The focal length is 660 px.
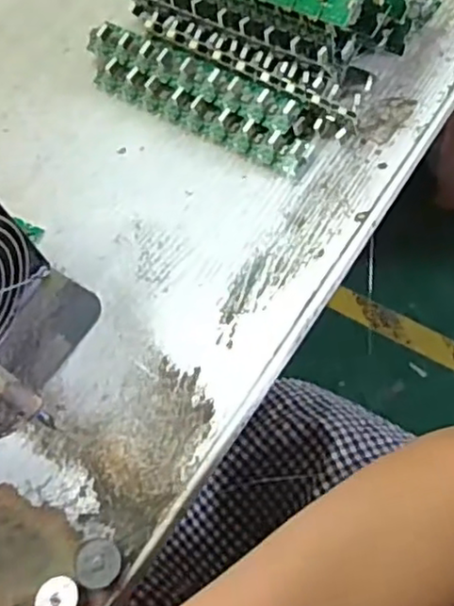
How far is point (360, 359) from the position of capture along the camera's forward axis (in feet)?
3.668

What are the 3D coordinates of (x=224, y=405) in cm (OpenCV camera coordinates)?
(0.0, 6.1, 41.2)

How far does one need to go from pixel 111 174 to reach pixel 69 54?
0.468 feet

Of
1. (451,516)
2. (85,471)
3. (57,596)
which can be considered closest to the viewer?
(451,516)

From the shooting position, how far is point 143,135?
512 mm

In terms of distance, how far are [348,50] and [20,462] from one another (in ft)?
1.173

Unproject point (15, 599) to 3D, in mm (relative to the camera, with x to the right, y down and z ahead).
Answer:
(-113, 159, 389)

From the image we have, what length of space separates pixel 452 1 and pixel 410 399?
71.8cm

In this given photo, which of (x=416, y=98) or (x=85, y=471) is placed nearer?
(x=85, y=471)

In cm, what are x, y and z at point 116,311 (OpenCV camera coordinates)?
(-7.3, 0.4, 45.1)

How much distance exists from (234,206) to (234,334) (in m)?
0.098

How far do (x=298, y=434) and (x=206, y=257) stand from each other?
25.1 centimetres

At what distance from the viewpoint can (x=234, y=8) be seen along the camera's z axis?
19.15 inches

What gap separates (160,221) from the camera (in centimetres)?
47.7

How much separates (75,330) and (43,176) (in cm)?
13.5

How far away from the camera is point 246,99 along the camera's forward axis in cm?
48.0

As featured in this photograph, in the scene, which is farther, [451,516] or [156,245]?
[156,245]

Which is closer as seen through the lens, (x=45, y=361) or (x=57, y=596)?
(x=57, y=596)

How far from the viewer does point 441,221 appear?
3.673 feet

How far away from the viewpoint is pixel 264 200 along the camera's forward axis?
470 millimetres

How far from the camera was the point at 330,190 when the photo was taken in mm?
464

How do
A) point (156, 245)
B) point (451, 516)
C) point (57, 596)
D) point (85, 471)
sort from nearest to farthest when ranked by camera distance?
point (451, 516), point (57, 596), point (85, 471), point (156, 245)

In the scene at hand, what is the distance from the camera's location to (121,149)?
510mm
